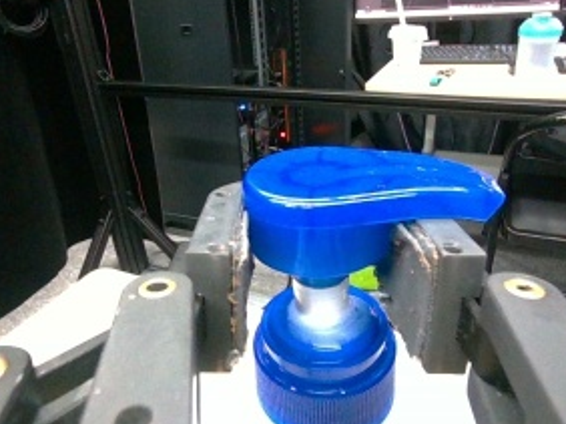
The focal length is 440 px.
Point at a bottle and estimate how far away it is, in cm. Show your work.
Position in the image: (540, 31)
Opposite edges: (537, 75), (542, 12)
Size in pixels = sqrt((542 - 537)^2 + (75 - 12)^2) = 63 px
True size ≈ 13.9 cm
Depth = focal length * true size / size in pixels = 440 * 13.9 / 63 = 97.1 cm
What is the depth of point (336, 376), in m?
0.090
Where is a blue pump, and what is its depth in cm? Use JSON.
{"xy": [318, 362], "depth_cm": 9.0}
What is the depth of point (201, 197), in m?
1.771
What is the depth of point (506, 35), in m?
1.430
